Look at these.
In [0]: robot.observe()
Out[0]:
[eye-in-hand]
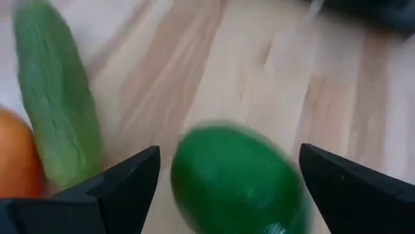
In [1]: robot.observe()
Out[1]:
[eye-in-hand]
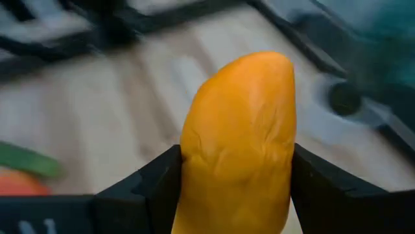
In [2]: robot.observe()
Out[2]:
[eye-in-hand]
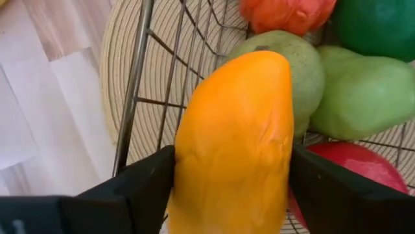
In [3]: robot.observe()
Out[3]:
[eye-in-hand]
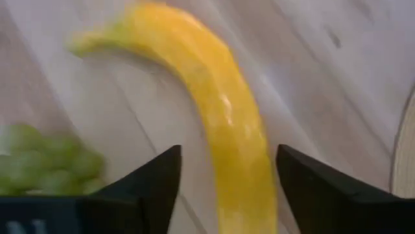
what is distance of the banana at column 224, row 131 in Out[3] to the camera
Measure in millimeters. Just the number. 113
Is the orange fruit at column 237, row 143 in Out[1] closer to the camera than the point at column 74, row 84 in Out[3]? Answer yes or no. Yes.
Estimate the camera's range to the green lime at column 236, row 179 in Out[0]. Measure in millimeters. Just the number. 100
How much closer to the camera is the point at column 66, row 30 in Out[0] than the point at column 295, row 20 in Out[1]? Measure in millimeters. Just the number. 346
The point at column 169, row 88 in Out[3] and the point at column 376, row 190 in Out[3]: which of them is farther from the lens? point at column 169, row 88 in Out[3]
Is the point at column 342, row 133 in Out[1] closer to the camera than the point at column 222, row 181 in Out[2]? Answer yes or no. No.
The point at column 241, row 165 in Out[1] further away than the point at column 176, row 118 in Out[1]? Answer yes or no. No.
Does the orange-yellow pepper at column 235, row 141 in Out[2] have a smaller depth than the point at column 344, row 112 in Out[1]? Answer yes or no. Yes.
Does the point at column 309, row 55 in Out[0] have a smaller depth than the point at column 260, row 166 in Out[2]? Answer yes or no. No.
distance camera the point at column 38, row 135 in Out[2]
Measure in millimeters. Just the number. 208
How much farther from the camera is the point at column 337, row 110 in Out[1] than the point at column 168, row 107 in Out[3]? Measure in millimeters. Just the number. 181
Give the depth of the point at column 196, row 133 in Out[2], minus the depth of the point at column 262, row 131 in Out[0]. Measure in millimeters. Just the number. -87
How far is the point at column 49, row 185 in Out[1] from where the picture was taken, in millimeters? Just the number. 345
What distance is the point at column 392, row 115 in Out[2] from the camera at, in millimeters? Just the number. 151
